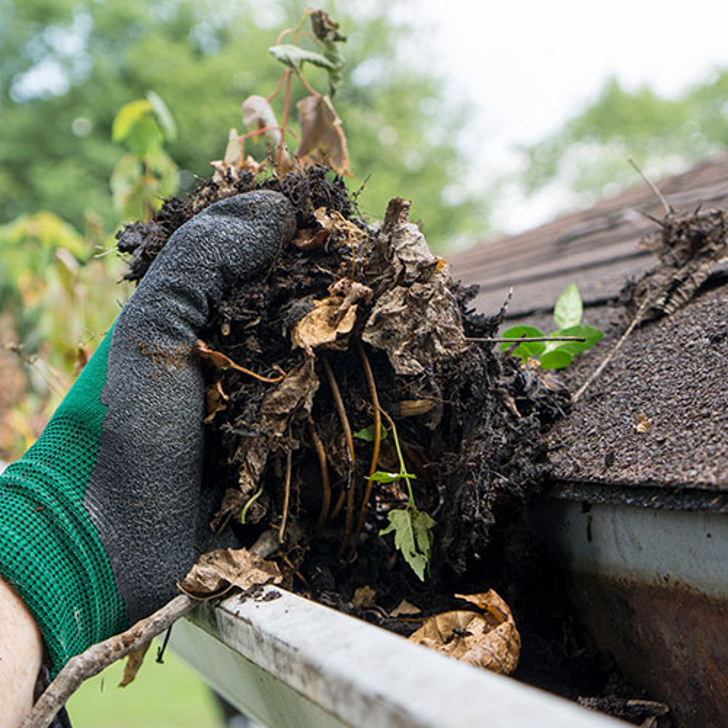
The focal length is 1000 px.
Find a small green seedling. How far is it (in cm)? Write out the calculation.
Location: (406, 517)
Endpoints: (373, 425), (424, 580)
Apparent size = √((424 - 373)² + (580 - 425)²) = 163 px
Real size ≈ 7.8 cm
Distance from the camera = focal length · real size / apparent size = 1000 · 7.8 / 163 = 47.9 cm
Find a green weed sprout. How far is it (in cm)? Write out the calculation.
Location: (565, 328)
Endpoints: (516, 355), (583, 313)
Apparent size = √((583 - 516)² + (355 - 313)²) = 79 px
Real size ≈ 4.6 cm
Distance from the camera = focal length · real size / apparent size = 1000 · 4.6 / 79 = 58.2 cm
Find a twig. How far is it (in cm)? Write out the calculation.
Location: (376, 443)
Endpoints: (351, 554), (360, 339)
Apparent size = √((360 - 351)² + (554 - 339)²) = 215 px
Real size ≈ 10.3 cm
Distance from the camera = focal length · real size / apparent size = 1000 · 10.3 / 215 = 47.9 cm
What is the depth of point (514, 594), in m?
0.495
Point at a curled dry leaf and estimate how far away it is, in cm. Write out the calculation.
Location: (475, 634)
Endpoints: (414, 632), (520, 639)
Apparent size = √((520 - 414)² + (639 - 632)²) = 106 px
Real size ≈ 4.8 cm
Distance from the camera = focal length · real size / apparent size = 1000 · 4.8 / 106 = 45.3 cm
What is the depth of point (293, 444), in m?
0.477
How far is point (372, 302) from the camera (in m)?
0.484
